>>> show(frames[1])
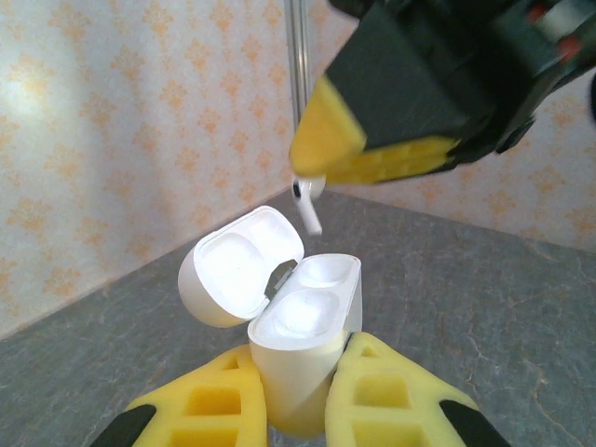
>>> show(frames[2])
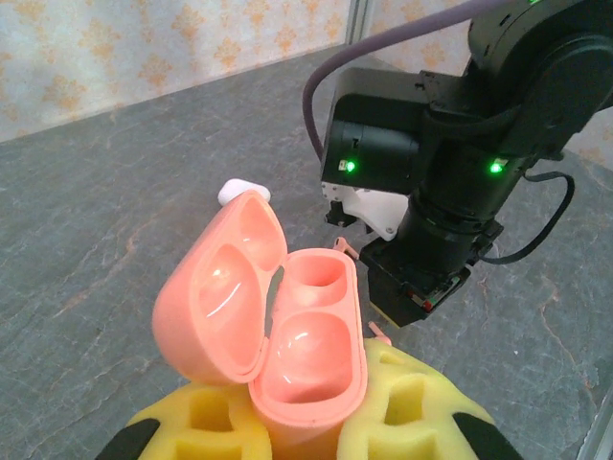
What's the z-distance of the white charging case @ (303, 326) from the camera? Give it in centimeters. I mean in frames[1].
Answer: Relative to the camera, the white charging case @ (303, 326) sits at a depth of 8.2 cm.
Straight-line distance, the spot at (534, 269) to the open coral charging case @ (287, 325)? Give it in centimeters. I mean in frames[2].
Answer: The direct distance between the spot at (534, 269) and the open coral charging case @ (287, 325) works out to 45.4 cm.
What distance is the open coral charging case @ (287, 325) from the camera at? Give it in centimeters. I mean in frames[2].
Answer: The distance from the camera to the open coral charging case @ (287, 325) is 7.9 cm.
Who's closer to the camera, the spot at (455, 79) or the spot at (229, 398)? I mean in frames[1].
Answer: Comparing the spot at (455, 79) and the spot at (229, 398), the smaller distance from the camera belongs to the spot at (229, 398).
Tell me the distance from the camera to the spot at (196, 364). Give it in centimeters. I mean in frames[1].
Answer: The spot at (196, 364) appears at a camera distance of 46.9 cm.
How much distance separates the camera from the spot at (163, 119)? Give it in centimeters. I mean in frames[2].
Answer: Along the camera's viewing axis, the spot at (163, 119) is 58.3 cm out.
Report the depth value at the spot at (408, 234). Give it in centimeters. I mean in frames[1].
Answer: Measured from the camera, the spot at (408, 234) is 71.6 cm away.
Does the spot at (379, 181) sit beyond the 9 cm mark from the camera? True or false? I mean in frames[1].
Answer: True.
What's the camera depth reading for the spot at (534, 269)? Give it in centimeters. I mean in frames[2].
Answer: The distance between the lens and the spot at (534, 269) is 43.8 cm.
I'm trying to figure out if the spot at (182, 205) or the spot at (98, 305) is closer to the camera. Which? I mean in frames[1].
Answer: Depth-wise, of the spot at (182, 205) and the spot at (98, 305), the nearer is the spot at (98, 305).
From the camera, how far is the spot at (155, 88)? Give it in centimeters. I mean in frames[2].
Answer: Seen from the camera, the spot at (155, 88) lies at a depth of 63.3 cm.
